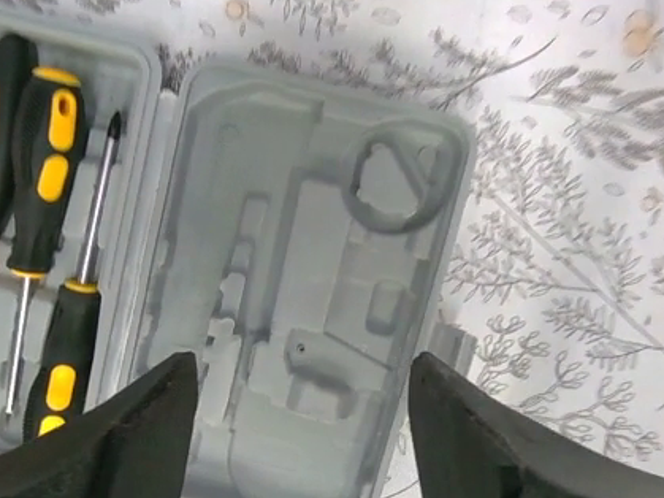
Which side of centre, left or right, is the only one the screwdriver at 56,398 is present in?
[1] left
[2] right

1

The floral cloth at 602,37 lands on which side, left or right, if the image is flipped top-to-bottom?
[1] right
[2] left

1

